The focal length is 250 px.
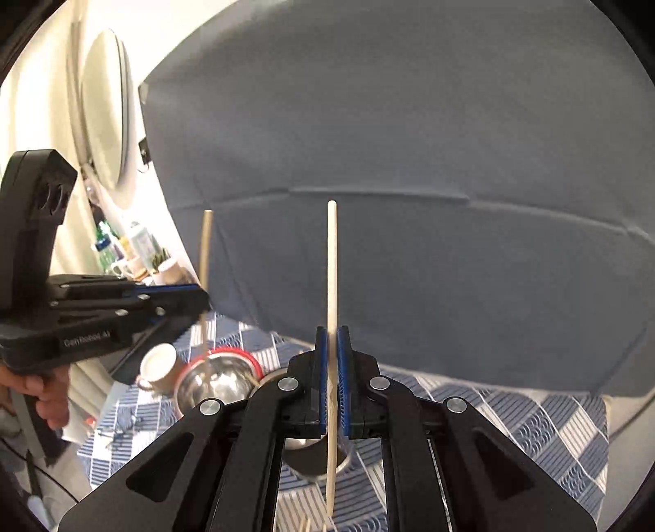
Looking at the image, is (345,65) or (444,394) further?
(444,394)

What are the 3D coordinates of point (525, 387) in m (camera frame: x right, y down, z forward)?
(0.342, 0.197, 0.299)

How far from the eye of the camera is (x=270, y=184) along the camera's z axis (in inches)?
12.49

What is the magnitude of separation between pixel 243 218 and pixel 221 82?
220 mm

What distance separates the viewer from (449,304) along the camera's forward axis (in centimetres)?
29.3

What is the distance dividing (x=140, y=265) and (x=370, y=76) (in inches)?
32.25

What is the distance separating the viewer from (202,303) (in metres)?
0.161

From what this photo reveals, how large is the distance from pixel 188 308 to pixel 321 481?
1.043ft

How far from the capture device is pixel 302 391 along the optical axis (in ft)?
0.251

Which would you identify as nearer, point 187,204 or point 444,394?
point 444,394

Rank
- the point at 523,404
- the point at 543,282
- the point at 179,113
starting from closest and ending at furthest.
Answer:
the point at 543,282 → the point at 523,404 → the point at 179,113

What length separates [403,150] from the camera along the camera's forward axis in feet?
0.722

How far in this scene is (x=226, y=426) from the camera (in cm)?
6.2

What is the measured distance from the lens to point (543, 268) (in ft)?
0.664

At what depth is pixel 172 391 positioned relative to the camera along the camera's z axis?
1.380ft

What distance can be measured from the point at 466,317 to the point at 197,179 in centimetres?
47.9

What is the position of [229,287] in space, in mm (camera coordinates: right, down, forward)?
(-214, 32, 530)
